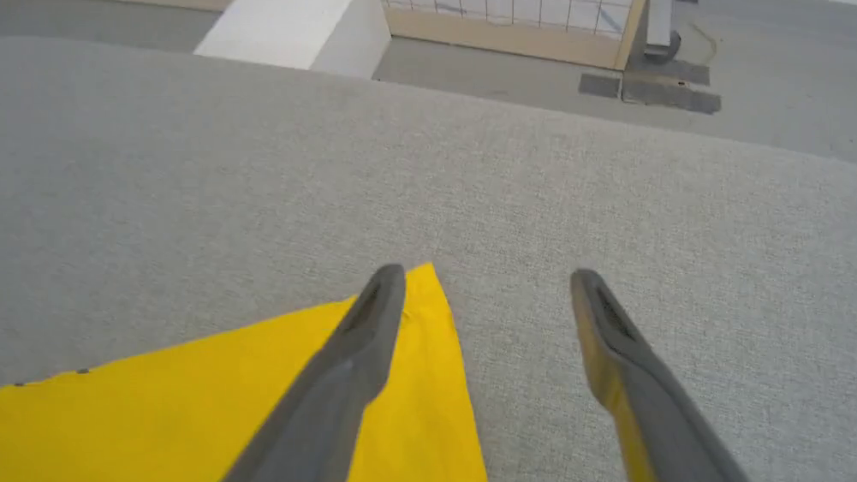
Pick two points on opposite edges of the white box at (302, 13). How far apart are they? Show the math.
True size ~ 28.6 cm
Endpoints: (229, 4), (387, 25)
Size in the image = sqrt((387 - 229)**2 + (25 - 4)**2) = 159 px
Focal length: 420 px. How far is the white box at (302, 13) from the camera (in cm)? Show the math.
Distance from the camera = focal length * true size / size in the image = 420 * 28.6 / 159 = 75.5 cm
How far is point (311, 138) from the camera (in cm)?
30.4
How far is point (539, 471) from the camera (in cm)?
19.6
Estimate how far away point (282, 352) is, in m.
0.226
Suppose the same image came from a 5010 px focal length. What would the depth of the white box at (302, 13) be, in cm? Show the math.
Distance from the camera = focal length * true size / size in the image = 5010 * 28.6 / 159 = 901.2 cm
